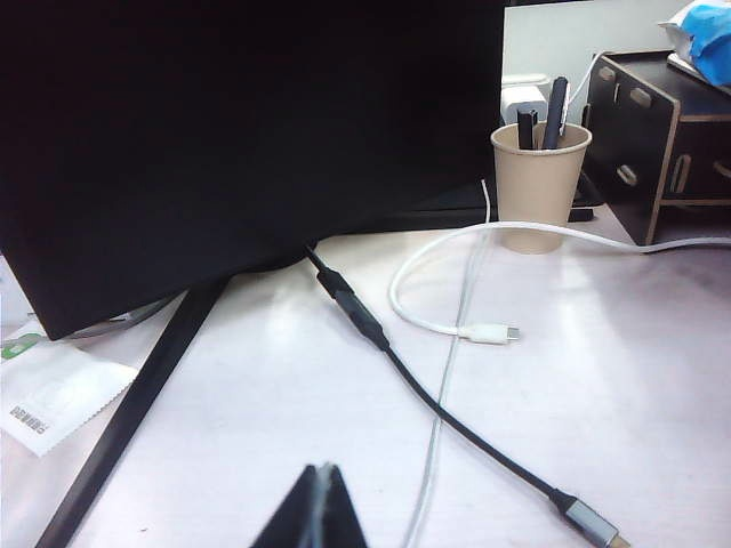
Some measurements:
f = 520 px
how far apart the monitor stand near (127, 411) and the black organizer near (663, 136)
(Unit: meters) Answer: I get 0.409 m.
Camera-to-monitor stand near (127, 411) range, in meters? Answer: Approximately 0.314 m.
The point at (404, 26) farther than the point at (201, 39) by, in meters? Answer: About 0.062 m further away.
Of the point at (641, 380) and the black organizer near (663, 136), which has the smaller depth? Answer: The point at (641, 380) is closer.
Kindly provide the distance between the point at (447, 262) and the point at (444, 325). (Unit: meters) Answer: Around 0.094 m.
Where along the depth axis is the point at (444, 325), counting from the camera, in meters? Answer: I'd say 0.357 m.
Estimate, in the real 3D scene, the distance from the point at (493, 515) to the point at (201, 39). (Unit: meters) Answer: Estimated: 0.286 m.
